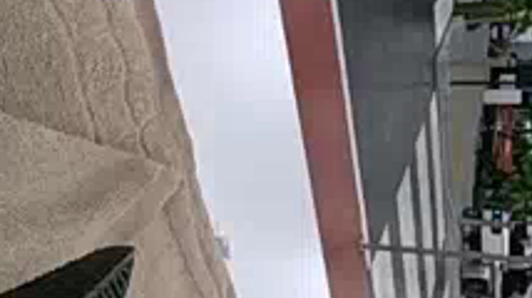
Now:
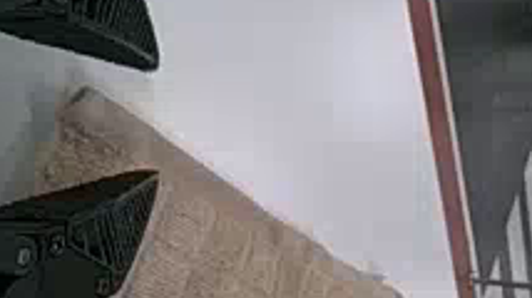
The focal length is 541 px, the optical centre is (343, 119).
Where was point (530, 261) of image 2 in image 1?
[419, 228]
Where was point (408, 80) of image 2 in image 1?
[276, 50]
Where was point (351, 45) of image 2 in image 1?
[215, 14]
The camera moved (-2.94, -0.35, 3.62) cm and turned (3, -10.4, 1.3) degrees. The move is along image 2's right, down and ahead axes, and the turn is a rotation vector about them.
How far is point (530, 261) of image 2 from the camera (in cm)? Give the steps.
In image 1: (419, 228)
Lens distortion: small
With the camera's turn undone = (419, 228) rotated by (-3, 10.4, -1.3) degrees = (528, 260)
Disparity in x = 528 − 530 = -2 px, too small to triangulate
Depth ≈ 538.2 cm
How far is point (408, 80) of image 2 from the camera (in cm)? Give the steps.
In image 1: (276, 50)
Lens distortion: small
With the camera's turn undone = (276, 50) rotated by (-3, 10.4, -1.3) degrees = (373, 79)
Disparity in x = 373 − 408 = -35 px
Pixels from centre = 373 − 343 = 30 px
Depth = (focal length × move right − pixels from centre × move ahead) ÷ disparity = (541 × (-2.94) − 30 × 3.62) ÷ (-35) = (-1590.54 − 108.6) ÷ (-35) = -1699.14 ÷ (-35) = 48.5 cm
